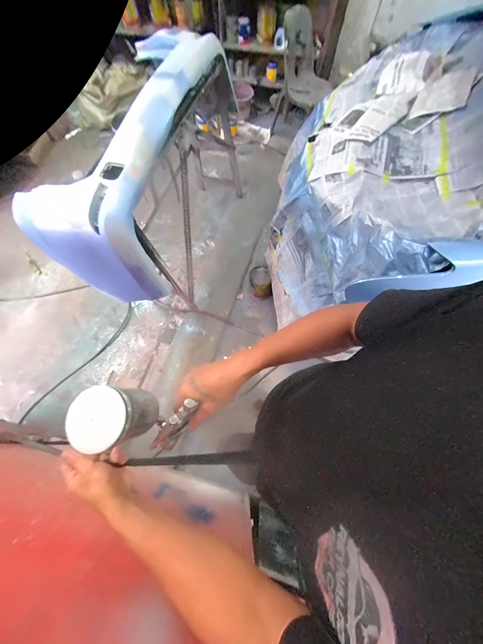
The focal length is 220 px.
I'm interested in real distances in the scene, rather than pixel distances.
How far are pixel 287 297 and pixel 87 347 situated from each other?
1.37 meters

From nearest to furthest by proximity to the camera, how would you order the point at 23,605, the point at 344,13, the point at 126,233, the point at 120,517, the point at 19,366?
the point at 120,517 < the point at 23,605 < the point at 126,233 < the point at 19,366 < the point at 344,13

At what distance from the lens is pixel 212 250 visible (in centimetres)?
177.4

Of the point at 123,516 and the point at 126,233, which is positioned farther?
the point at 126,233

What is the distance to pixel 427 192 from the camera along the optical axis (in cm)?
75.0

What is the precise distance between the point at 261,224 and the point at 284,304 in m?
0.91

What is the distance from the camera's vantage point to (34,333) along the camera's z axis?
1.54 m

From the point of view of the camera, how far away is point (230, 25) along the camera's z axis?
168.5cm

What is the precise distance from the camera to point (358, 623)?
169 mm

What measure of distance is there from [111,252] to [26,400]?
1198mm

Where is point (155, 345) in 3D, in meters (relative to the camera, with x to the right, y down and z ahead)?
(-0.600, 0.162, 1.573)

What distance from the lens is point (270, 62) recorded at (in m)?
1.79

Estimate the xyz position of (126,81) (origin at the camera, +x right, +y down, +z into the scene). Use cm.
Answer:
(-95.6, -199.5, 186.3)

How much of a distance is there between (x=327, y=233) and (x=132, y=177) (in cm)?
74.7

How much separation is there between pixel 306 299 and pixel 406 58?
42.45 inches

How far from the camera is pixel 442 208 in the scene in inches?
28.74

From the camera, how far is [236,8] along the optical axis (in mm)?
1622

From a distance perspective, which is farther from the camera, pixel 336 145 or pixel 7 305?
pixel 7 305

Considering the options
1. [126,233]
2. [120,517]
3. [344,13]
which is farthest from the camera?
[344,13]

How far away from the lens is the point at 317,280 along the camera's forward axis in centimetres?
96.9

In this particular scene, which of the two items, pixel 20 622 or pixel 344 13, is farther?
pixel 344 13

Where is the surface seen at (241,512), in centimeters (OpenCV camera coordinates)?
(-0.2, 79.2, 93.6)

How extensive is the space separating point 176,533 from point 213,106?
210.9 cm
